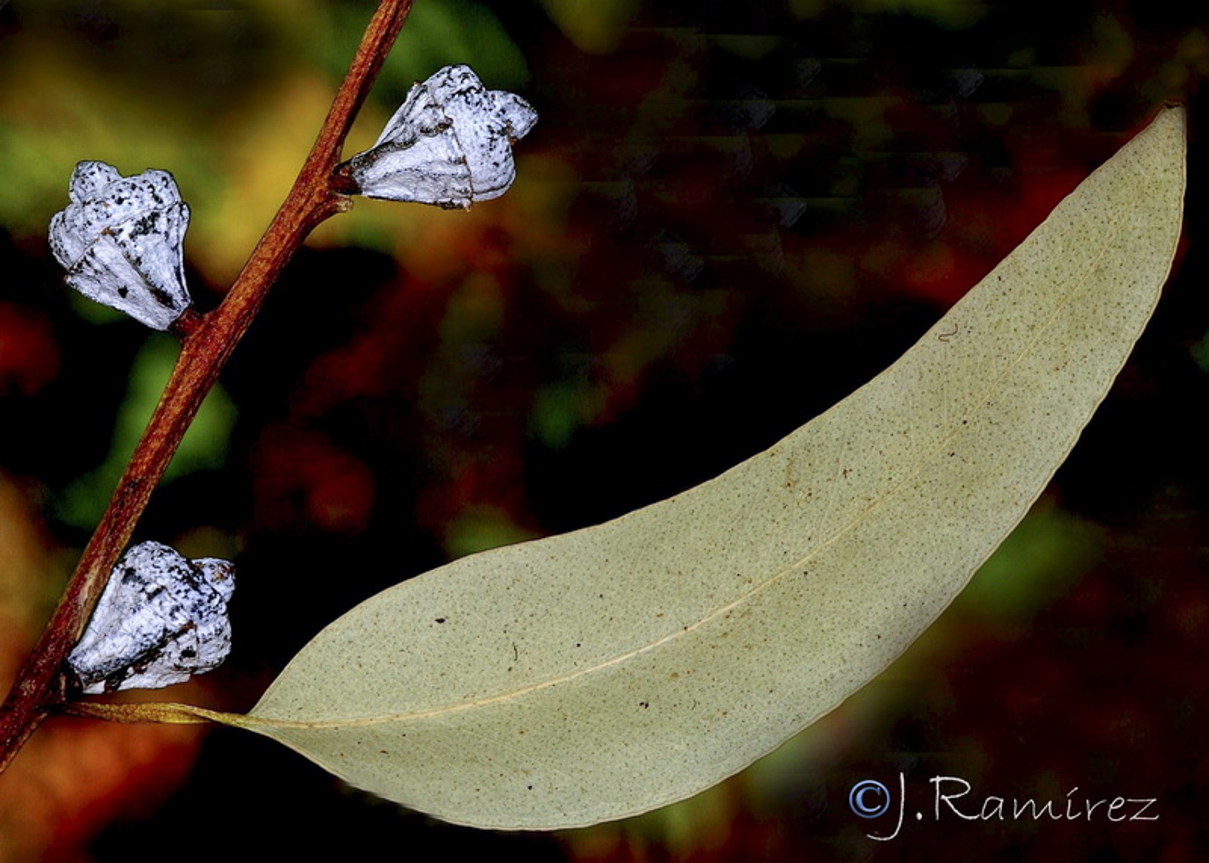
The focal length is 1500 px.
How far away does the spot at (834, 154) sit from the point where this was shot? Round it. About 22 cm.
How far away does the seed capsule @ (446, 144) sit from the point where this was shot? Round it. About 16 cm.
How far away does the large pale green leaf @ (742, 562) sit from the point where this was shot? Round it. About 17 cm.
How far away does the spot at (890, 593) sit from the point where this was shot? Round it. About 16 cm.
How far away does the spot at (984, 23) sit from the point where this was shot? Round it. About 22 cm.
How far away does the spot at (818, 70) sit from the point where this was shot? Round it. About 22 cm.
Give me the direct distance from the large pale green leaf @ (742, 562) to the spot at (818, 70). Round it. About 9 cm.
